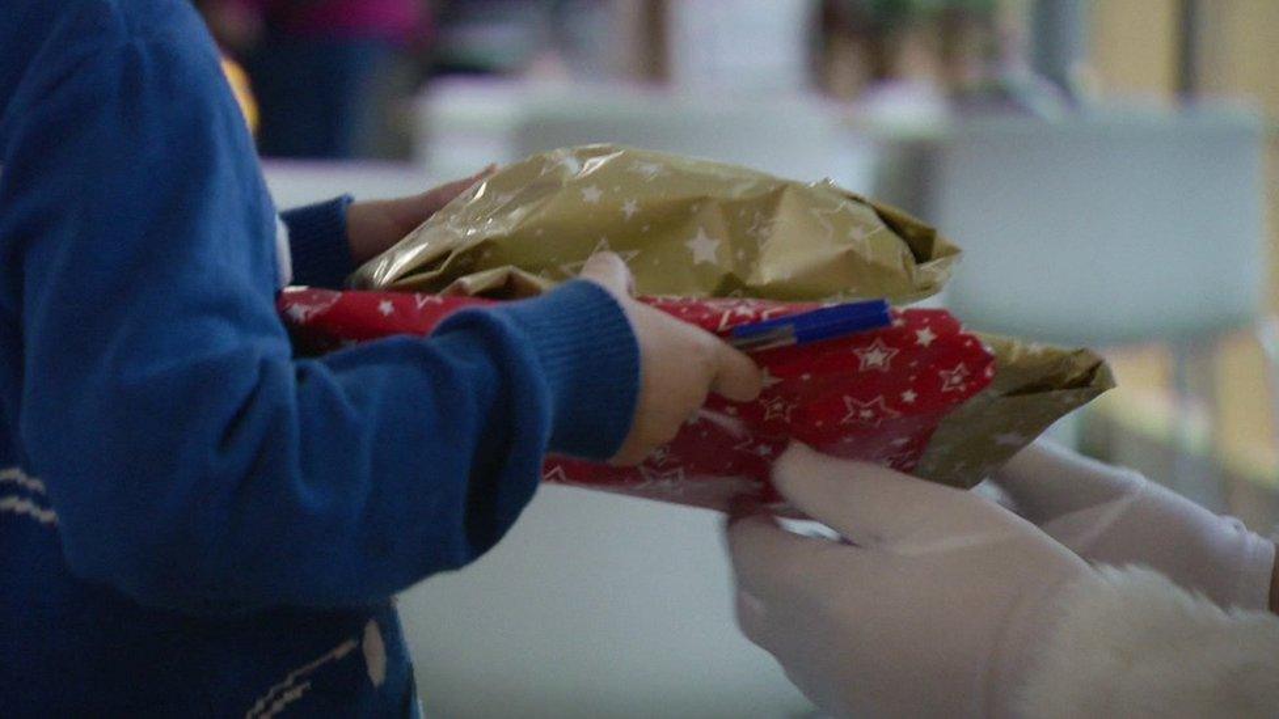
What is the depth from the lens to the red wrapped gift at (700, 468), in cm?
152.5
